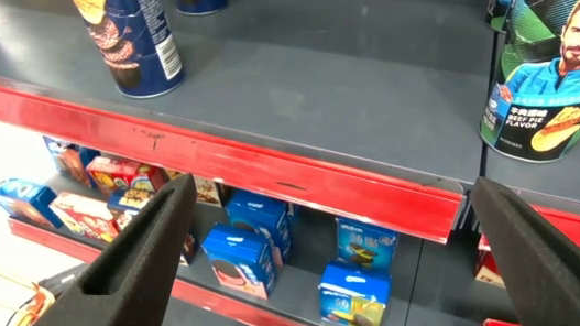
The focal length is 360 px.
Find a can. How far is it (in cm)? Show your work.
Position in the image: (128, 23)
Edges: (103, 55), (166, 23)
Apparent span = √((166 − 103)² + (55 − 23)²) = 71 px
True span ≈ 6.1 cm
Distance from the camera = focal length × true span / apparent span = 360 × 6.1 / 71 = 30.9 cm
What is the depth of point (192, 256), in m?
0.650
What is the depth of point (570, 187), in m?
0.239
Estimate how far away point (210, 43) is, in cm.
39.4
